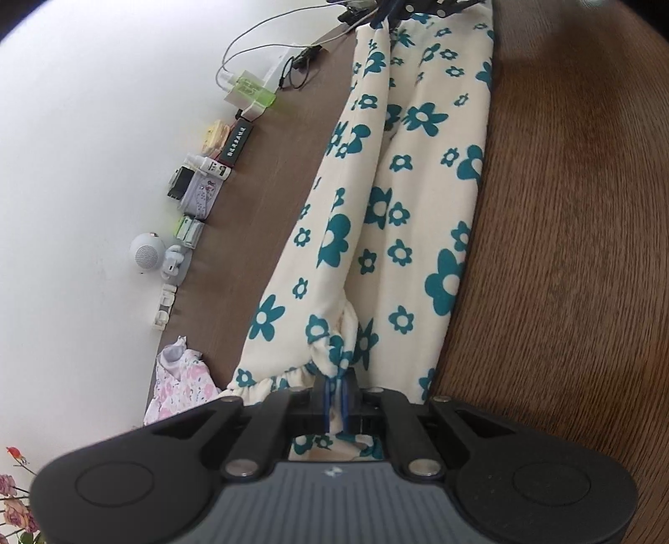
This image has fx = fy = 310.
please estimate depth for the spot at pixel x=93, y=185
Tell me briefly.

Around 0.468 m.

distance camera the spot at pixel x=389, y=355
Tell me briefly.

About 0.145 m.

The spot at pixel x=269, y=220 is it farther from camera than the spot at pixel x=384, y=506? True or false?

true

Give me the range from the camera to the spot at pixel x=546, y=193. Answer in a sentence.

It's roughly 0.118 m from the lens.

